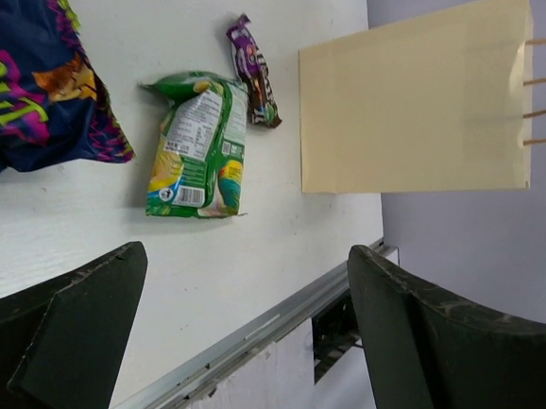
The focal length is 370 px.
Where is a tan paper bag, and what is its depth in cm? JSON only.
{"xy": [415, 103], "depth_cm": 43.1}
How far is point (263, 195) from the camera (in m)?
0.471
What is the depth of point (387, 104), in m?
0.452
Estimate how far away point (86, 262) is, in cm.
29.2
